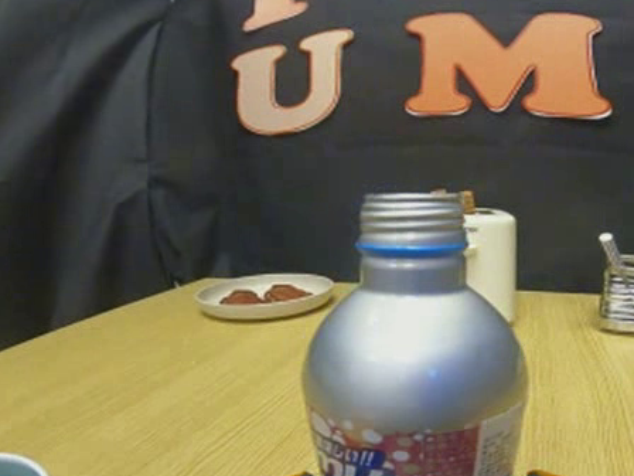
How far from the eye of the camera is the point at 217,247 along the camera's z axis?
3.537 ft

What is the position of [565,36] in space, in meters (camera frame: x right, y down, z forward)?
(0.412, -0.448, 0.661)

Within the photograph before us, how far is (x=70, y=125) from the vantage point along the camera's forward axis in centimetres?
99.5

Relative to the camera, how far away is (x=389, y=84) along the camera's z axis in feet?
2.75

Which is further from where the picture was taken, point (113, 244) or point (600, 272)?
point (113, 244)

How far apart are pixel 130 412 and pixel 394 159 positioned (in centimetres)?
66.9

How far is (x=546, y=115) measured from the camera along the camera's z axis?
0.69 m

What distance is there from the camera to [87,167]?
1046 millimetres

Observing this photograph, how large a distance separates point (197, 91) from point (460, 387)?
117.0 cm

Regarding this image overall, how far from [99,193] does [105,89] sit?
0.32 meters

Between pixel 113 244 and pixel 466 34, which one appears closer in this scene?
pixel 466 34

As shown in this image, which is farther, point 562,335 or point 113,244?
point 113,244

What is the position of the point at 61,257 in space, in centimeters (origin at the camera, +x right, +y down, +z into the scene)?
(-64.6, 2.2, 101.0)

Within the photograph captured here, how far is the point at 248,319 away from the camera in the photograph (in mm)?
628

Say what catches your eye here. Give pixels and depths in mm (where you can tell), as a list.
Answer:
- white cylinder (493, 262): 511 mm
- white plate (265, 298)
- bottle (413, 404): 103 mm

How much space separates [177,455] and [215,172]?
2.900 ft

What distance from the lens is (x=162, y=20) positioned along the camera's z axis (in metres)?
1.16

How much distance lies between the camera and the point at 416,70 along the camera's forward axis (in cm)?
81.0
